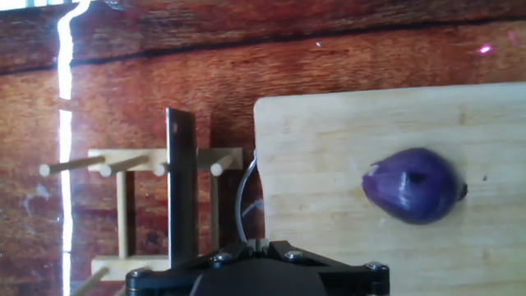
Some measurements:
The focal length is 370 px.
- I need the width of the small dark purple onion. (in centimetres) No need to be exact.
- 7cm.
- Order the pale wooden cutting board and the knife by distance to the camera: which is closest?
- The knife.
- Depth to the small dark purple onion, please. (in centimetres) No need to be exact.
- 34cm.
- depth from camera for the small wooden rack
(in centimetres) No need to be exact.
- 31cm.
